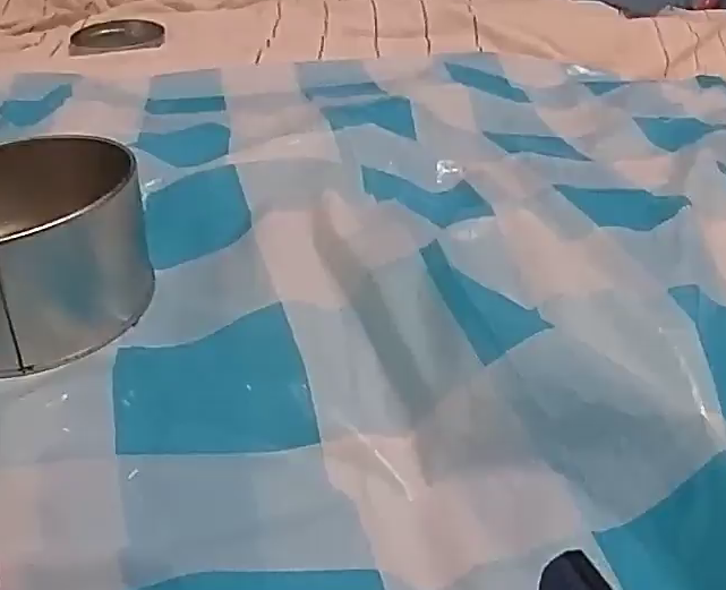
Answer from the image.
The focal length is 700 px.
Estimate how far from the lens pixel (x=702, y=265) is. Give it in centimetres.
26.3 centimetres.

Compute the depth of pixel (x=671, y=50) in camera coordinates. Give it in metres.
0.739 metres.

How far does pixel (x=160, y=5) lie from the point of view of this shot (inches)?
30.5 inches.

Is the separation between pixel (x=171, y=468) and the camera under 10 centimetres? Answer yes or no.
No.

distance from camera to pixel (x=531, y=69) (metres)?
0.548 metres.

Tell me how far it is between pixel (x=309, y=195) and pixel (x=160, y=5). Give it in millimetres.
631 millimetres.

